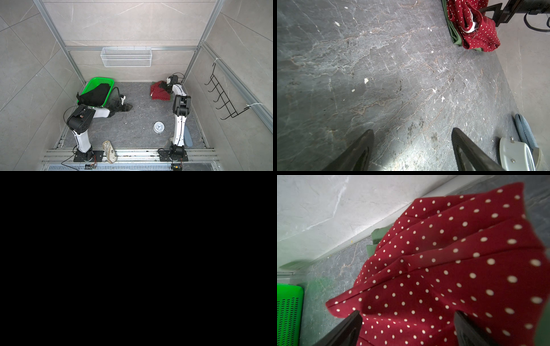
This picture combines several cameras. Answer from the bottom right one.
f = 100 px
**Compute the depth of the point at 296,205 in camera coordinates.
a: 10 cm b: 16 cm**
b

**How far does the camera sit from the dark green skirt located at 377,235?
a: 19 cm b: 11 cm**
a

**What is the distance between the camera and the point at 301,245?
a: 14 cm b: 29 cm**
b

